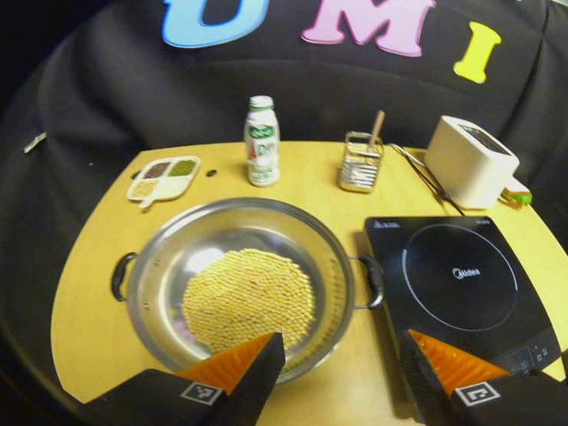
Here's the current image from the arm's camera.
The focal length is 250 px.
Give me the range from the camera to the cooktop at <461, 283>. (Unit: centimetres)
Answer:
It's about 24.2 cm away.
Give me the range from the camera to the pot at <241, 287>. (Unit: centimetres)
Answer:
It's about 32.9 cm away.
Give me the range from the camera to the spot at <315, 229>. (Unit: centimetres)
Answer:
It's about 33.2 cm away.
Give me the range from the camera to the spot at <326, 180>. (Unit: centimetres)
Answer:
It's about 52.7 cm away.
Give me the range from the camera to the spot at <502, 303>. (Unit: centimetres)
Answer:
It's about 20.4 cm away.
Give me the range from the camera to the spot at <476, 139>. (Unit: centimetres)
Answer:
It's about 39.5 cm away.
